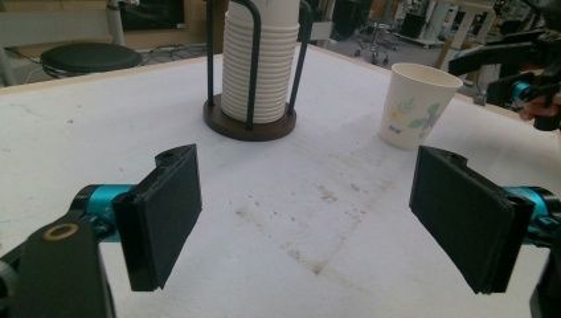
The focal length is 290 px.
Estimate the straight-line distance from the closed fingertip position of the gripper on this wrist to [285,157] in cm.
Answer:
17.2

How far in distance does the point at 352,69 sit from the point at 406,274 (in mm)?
465

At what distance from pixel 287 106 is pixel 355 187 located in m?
0.141

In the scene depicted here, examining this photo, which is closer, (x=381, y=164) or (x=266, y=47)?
(x=266, y=47)

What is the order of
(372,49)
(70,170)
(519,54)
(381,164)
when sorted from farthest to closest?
1. (372,49)
2. (519,54)
3. (381,164)
4. (70,170)

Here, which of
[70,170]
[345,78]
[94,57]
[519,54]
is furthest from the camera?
[94,57]

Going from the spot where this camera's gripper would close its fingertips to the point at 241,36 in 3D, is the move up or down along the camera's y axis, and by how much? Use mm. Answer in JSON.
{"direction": "up", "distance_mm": 120}

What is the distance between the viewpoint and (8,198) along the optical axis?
197 millimetres

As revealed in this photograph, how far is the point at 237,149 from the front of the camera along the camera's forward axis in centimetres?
28.4

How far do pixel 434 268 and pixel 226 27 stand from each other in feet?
0.875

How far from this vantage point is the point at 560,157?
0.378 m

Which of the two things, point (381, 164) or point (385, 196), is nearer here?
point (385, 196)

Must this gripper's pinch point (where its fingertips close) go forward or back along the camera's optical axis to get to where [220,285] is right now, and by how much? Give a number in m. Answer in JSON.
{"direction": "forward", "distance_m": 0.053}

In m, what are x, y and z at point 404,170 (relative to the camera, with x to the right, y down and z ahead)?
(0.127, 0.011, 0.294)

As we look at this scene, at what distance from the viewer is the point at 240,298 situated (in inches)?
6.33

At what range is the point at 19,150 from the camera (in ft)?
0.781

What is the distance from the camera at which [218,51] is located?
264.7 centimetres

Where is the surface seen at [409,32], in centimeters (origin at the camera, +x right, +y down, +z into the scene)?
(199.0, -195.6, 441.4)

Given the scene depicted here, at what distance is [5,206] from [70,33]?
6.618 feet

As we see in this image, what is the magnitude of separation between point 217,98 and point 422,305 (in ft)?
0.930

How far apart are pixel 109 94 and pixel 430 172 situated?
0.366 meters

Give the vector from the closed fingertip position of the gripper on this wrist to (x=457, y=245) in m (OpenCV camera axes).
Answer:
(0.040, 0.017, -0.033)

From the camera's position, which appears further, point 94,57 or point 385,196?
point 94,57

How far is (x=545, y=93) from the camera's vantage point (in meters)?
0.269

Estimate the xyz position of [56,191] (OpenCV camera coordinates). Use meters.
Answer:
(-0.163, 0.024, 0.207)

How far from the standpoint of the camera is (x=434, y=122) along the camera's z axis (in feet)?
1.013

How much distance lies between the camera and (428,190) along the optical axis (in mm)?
96
